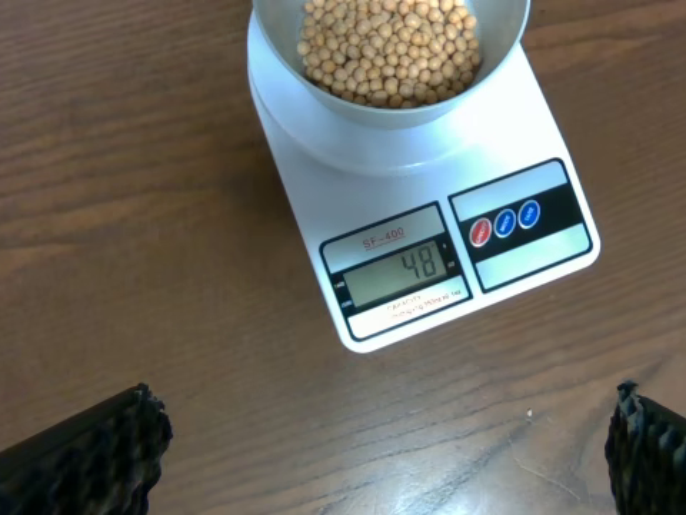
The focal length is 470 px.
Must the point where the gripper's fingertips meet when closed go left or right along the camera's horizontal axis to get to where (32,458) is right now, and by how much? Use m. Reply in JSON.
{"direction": "left", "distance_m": 0.051}

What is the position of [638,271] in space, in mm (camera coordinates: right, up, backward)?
(176, -8, -259)

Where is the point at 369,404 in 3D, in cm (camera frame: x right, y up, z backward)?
(1.5, -8.0, -25.4)

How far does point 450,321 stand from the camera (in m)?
0.26

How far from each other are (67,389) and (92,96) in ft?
0.54

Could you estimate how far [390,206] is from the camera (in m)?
0.25

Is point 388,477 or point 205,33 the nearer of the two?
point 388,477

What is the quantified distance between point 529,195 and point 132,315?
22.7 centimetres

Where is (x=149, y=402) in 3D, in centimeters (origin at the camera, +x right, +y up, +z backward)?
(-3.7, -2.8, -9.4)

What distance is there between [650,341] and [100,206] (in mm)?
325

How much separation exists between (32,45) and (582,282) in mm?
353

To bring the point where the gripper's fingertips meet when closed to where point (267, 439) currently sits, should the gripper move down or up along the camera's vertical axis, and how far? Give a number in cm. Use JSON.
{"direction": "down", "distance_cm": 6.4}

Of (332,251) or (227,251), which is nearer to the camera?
(332,251)

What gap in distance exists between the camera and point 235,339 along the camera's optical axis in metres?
0.26

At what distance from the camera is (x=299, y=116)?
23.0 cm

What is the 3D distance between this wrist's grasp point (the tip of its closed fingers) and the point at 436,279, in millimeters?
158

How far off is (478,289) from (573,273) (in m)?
0.07

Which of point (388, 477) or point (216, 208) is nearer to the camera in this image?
point (388, 477)

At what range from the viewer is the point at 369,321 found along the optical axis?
0.24 meters

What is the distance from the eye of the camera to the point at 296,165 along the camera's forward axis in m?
0.25

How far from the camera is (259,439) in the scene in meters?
0.25

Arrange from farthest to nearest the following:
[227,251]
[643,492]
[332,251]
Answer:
[227,251], [332,251], [643,492]

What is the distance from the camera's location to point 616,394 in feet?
0.82

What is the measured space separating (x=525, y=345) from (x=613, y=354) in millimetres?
53

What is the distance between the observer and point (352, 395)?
10.04 inches

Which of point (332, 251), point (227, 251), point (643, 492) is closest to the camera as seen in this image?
point (643, 492)

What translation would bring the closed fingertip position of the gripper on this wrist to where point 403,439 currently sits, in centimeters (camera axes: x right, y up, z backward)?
(2.4, -6.6, -15.6)
